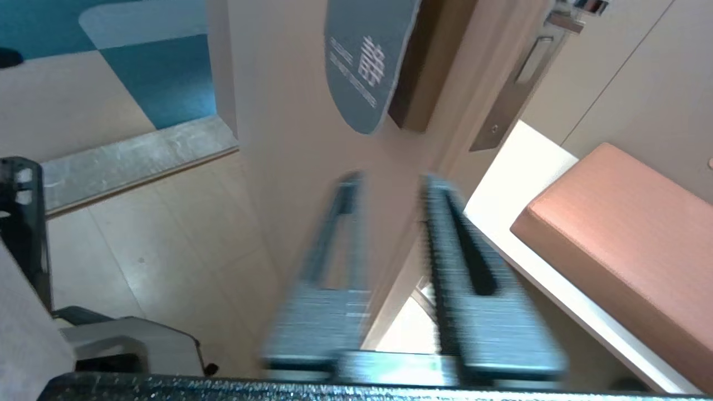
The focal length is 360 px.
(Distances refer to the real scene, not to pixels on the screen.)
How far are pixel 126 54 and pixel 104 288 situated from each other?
1381mm

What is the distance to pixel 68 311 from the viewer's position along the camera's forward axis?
77.7 cm

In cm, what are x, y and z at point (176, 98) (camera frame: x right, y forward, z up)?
(-84.0, 166.4, 48.3)

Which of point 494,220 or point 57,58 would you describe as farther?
point 57,58

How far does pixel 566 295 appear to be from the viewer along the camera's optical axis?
2.384 ft

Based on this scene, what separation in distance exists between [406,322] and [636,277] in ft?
2.01

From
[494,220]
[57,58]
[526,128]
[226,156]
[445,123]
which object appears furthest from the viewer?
[57,58]

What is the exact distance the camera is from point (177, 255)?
1.14m

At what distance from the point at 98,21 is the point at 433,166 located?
254.1 cm

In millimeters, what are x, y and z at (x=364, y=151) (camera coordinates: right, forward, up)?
(6, 390, 55)

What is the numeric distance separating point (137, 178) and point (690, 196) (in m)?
1.65

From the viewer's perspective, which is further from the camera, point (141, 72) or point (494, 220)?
point (141, 72)

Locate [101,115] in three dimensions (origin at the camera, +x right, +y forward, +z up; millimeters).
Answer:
(-1094, 1529, 372)

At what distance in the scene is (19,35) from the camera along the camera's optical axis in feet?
6.08

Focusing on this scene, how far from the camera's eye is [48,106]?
1.53 metres

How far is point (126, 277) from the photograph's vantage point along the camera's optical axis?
107.8cm

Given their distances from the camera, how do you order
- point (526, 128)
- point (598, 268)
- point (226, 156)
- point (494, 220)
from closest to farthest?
point (598, 268), point (494, 220), point (526, 128), point (226, 156)

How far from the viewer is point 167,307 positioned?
1035 mm

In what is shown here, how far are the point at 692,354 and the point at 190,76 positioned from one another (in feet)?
6.72

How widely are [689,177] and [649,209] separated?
0.19 m

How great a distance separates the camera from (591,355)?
1037 mm

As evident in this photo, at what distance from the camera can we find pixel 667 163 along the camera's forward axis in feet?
2.92

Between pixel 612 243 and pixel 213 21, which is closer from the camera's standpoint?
pixel 612 243
